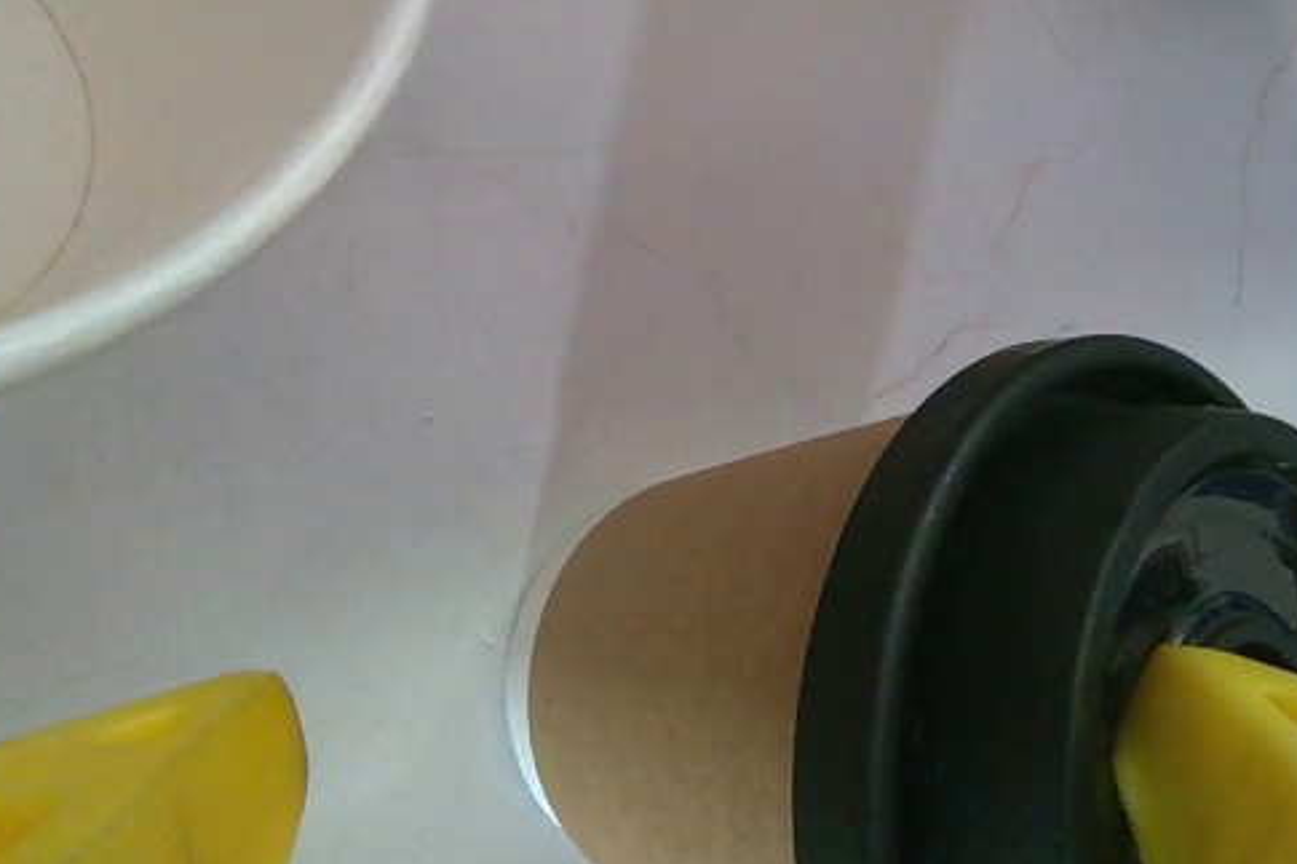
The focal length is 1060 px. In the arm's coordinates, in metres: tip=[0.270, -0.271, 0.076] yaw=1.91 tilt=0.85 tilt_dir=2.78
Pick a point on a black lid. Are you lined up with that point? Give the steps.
Black lid: pixel (1084, 506)
Going straight down, the gripper lands at: (709, 724)
Offset right in the image ≈ 0.022 m
Offset up in the image ≈ 0.019 m
Image right, in the arm's axes = (cos(yaw), sin(yaw)) = (cos(1.91), sin(1.91)) = (-0.333, 0.943)
Image up, in the arm's axes = (-sin(yaw), cos(yaw)) = (-0.943, -0.333)
Move = offset right × image right + offset up × image up = 0.022 × (-0.333, 0.943) + 0.019 × (-0.943, -0.333) = (-0.025, 0.014) m
New position = tip + move = (0.270, -0.271) + (-0.025, 0.014) = (0.245, -0.257) m
Length of the move = √((-0.025)² + 0.014²) = 0.029 m
Lined up (within 0.02 m)? 0.029 ≥ 0.02, so no
